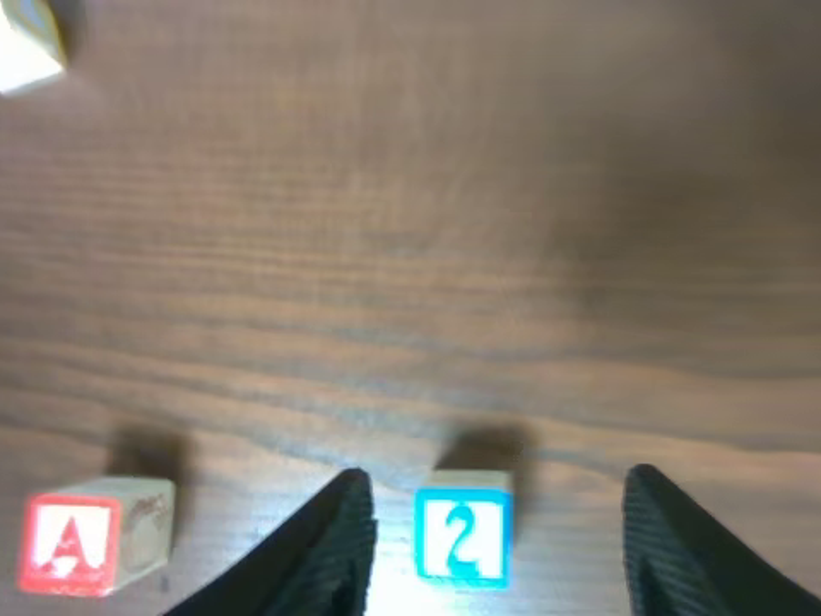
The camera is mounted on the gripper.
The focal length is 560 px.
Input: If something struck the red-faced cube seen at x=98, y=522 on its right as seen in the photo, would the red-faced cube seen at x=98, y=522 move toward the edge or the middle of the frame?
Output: the edge
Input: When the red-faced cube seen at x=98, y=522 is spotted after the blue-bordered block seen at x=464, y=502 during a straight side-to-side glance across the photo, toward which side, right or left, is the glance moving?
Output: left
